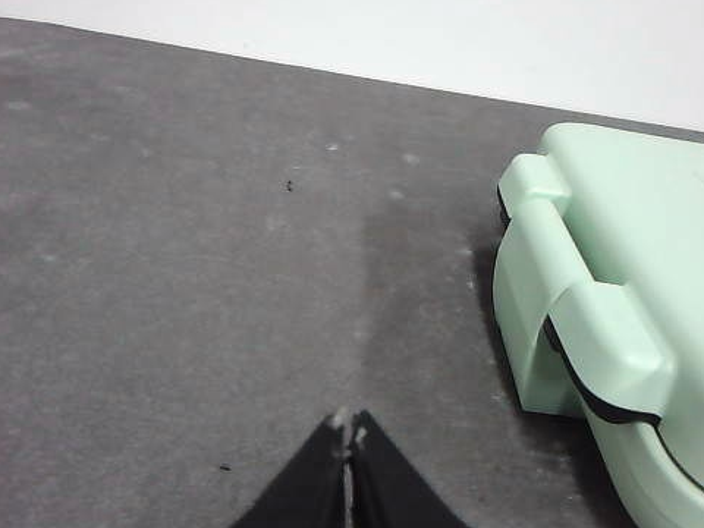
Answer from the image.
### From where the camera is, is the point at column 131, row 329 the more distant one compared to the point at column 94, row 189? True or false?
false

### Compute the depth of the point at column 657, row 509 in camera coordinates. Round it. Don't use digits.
nine inches

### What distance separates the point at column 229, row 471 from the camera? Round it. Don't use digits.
ten inches

